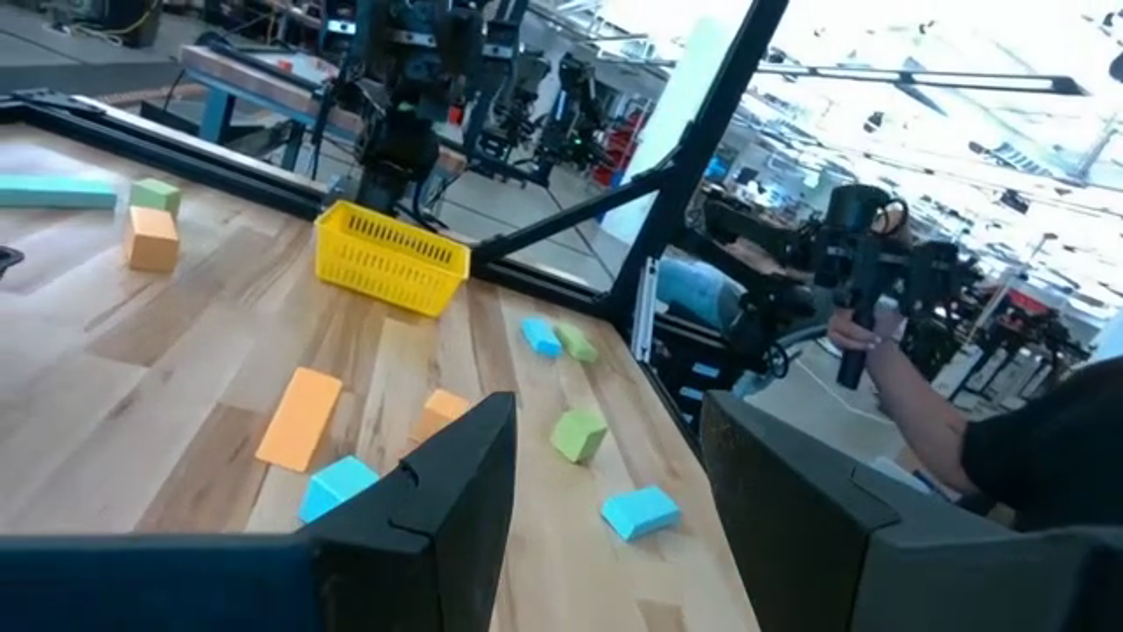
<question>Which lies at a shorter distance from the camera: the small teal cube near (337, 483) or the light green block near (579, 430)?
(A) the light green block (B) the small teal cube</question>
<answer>(B) the small teal cube</answer>
